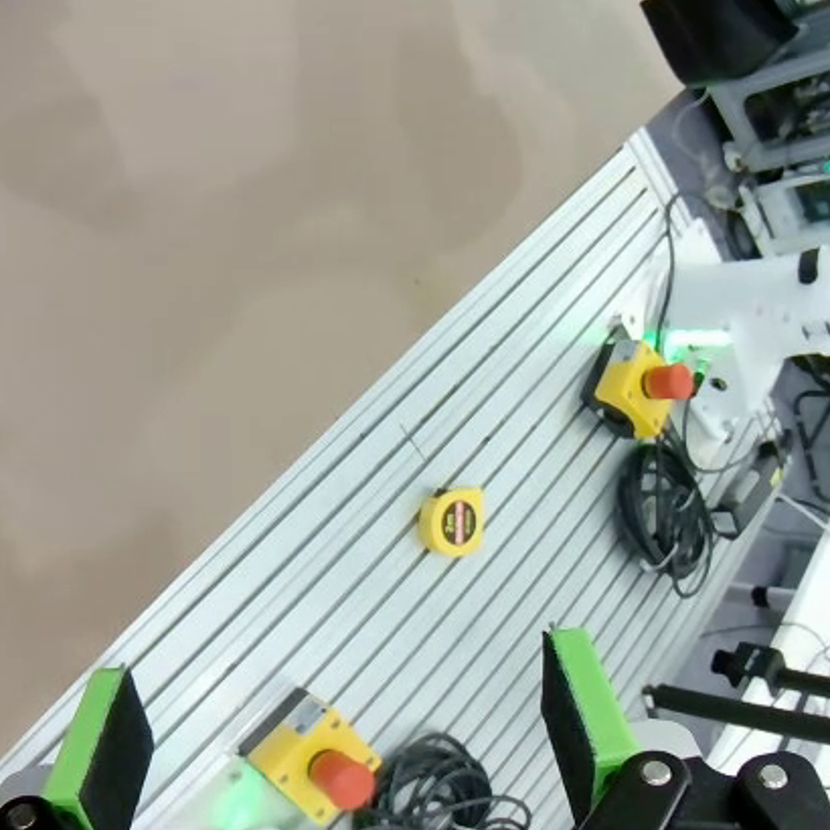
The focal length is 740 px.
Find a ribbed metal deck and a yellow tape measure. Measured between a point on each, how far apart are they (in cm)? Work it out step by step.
Ribbed metal deck: at (492, 488), depth ~ 68.6 cm
Yellow tape measure: at (450, 523), depth ~ 62.8 cm
Difference in the image plane ~ 5.7 cm
Depth difference = 68.6 - 62.8 = 5.8 cm
Total distance = sqrt(difference in the image plane**2 + depth difference**2) = sqrt(5.7**2 + 5.8**2) = 8.1 cm
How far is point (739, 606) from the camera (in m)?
1.25
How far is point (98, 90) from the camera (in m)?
0.36
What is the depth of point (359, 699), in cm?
61.8
